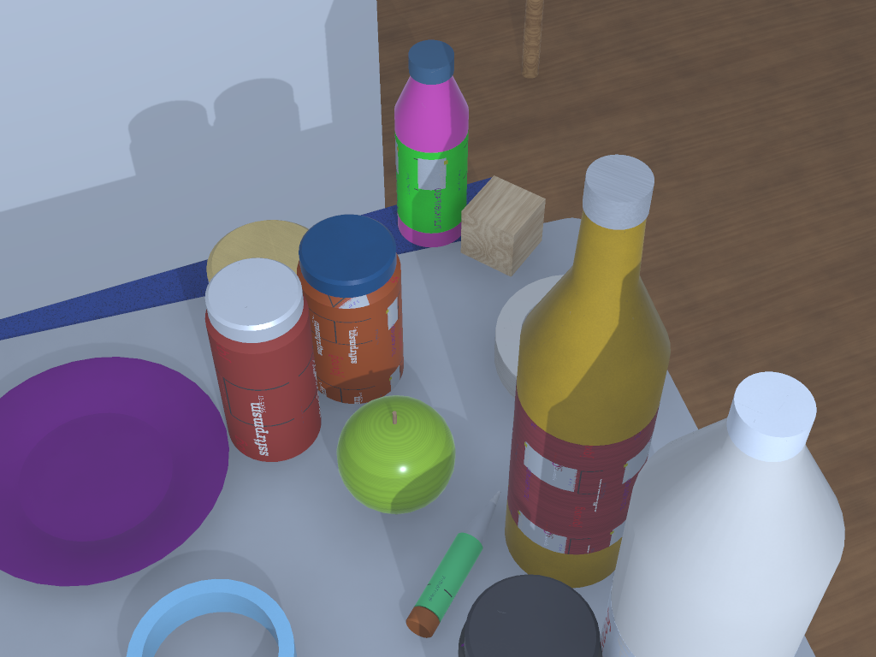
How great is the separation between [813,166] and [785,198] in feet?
0.294

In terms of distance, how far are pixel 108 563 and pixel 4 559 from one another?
0.061m

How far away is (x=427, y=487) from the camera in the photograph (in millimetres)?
772

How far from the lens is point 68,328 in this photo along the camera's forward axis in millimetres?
904

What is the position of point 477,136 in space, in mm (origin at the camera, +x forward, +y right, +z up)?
(2038, 62, 300)

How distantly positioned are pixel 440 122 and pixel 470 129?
3.921 feet

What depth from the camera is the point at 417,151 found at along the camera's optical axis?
2.898 ft

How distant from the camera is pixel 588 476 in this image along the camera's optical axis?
68.3 cm

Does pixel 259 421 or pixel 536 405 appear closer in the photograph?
pixel 536 405

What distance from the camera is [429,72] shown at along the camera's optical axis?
2.762 feet

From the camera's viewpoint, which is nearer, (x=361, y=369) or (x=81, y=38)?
(x=361, y=369)

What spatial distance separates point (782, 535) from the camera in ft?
1.641

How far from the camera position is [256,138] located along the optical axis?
4.155 ft

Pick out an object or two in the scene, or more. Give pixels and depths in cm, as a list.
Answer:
- bottle (431, 148): 87.9 cm

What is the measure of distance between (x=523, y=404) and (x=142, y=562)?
0.848 feet

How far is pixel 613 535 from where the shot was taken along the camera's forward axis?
0.742 m

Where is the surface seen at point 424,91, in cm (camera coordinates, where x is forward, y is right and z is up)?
(85.6, -0.9, 15.5)

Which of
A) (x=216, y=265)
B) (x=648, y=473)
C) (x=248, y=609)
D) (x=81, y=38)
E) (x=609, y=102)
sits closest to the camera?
(x=648, y=473)
